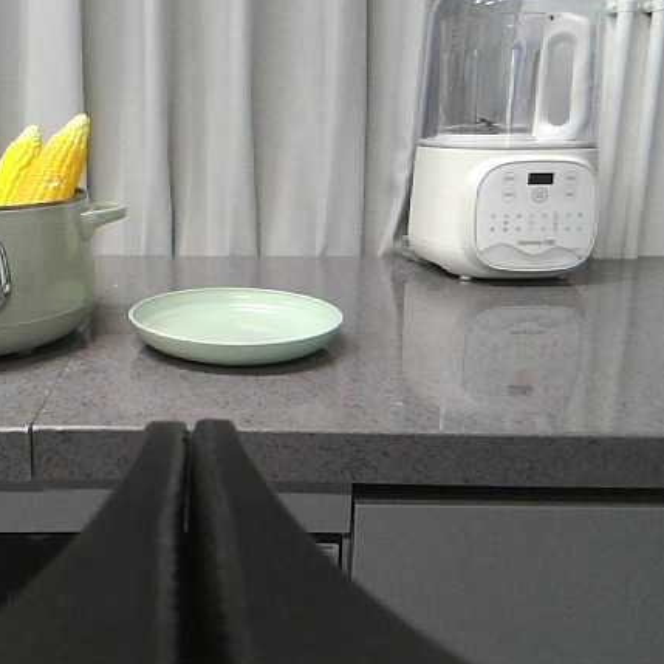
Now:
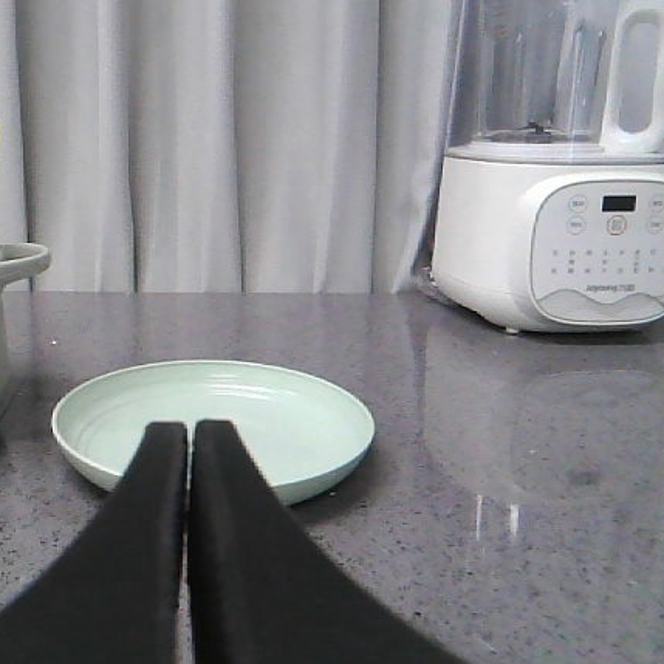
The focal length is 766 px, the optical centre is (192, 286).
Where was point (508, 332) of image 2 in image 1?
[461, 279]
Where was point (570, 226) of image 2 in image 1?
[504, 196]
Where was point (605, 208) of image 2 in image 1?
[531, 182]
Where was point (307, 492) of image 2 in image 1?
[290, 354]
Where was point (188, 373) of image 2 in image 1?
[218, 296]
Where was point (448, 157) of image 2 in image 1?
[418, 145]
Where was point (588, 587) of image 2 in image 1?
[465, 397]
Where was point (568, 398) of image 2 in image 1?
[491, 315]
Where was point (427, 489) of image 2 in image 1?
[377, 358]
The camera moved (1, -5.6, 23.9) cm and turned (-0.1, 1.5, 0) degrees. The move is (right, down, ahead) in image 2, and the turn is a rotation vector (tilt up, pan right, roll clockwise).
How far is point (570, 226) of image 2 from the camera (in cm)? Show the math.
Same point in image 1: (504, 196)
Lens distortion: small
With the camera's turn undone = (504, 196) rotated by (0.1, -1.5, 0) degrees = (481, 196)
Disparity in x = 481 - 570 = -89 px
Pixels from centre = 481 - 192 = 289 px
Depth = (focal length * move right - pixels from centre * move ahead) / disparity = (766 * 1 - 289 * 23.9) / (-89) = (766 - 6907.1) / (-89) = -6141.1 / (-89) = 69.0 cm
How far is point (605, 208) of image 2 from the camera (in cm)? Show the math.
Same point in image 1: (531, 182)
Lens distortion: small
With the camera's turn undone = (531, 182) rotated by (0.1, -1.5, 0) degrees = (507, 182)
Disparity in x = 507 - 605 = -98 px
Pixels from centre = 507 - 192 = 315 px
Depth = (focal length * move right - pixels from centre * move ahead) / disparity = (766 * 1 - 315 * 23.9) / (-98) = (766 - 7528.5) / (-98) = -6762.5 / (-98) = 69.0 cm
